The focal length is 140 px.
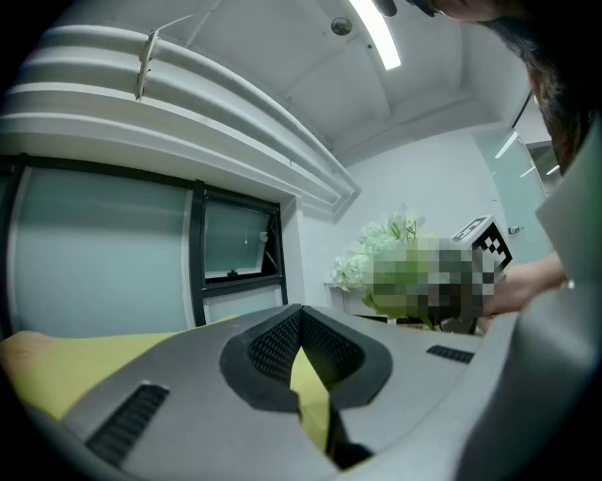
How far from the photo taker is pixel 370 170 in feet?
6.112

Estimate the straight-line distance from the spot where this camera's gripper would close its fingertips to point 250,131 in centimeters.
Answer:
111.0

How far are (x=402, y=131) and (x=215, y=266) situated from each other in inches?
117.28

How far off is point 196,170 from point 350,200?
1.958m

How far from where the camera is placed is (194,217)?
91.1 centimetres

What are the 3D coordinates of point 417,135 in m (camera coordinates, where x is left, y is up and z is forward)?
(-1.624, 1.448, 1.379)

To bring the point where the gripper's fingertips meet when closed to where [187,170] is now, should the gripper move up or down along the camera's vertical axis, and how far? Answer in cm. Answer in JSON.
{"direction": "up", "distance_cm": 54.7}

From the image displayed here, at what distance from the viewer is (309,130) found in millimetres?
1830

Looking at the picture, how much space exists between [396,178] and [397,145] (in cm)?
53.4

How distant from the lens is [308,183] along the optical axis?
1.647 m

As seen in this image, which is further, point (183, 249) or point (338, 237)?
point (338, 237)

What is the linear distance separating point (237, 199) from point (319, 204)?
111.6cm

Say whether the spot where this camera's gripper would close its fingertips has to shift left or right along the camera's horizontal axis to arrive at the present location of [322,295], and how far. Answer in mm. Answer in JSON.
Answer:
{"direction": "right", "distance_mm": 245}

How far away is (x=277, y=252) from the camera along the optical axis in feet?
5.071

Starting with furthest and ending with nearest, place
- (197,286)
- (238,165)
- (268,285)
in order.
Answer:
1. (268,285)
2. (238,165)
3. (197,286)

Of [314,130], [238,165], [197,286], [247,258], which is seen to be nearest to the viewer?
[197,286]

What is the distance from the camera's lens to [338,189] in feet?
6.136

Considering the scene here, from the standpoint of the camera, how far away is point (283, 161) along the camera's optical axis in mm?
1247

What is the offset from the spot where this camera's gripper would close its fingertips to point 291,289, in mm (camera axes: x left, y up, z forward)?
(109, -484, 1336)

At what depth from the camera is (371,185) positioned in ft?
6.091

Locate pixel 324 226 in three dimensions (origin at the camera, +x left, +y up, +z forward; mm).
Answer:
(-335, 170, 1941)

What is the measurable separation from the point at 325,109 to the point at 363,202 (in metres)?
1.476

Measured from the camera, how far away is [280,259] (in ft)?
5.020

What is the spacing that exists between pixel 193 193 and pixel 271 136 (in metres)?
0.735

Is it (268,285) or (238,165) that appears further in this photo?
(268,285)

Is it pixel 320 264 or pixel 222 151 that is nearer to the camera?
pixel 222 151

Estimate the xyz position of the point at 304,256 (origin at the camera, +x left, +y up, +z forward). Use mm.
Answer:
(-35, -179, 1412)
